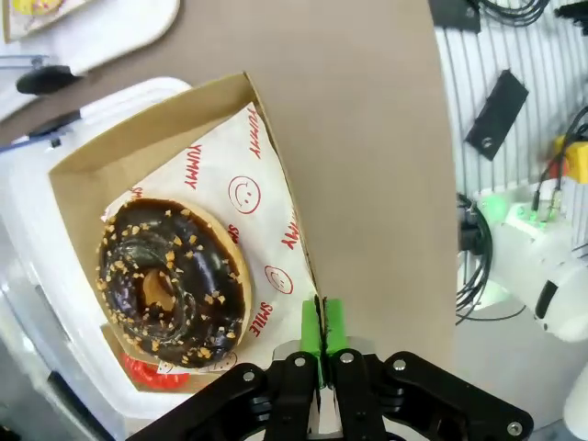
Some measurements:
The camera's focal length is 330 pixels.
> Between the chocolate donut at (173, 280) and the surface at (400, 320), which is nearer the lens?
The chocolate donut at (173, 280) is nearer the lens.
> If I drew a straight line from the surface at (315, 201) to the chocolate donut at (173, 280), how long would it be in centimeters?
Somewhere around 23 cm.
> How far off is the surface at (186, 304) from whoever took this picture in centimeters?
Around 14 cm.
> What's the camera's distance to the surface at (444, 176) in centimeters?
34 cm, roughly.
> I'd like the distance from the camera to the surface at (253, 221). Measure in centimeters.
Somewhere near 14 cm.
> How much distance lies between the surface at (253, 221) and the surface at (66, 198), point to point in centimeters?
roughly 12 cm
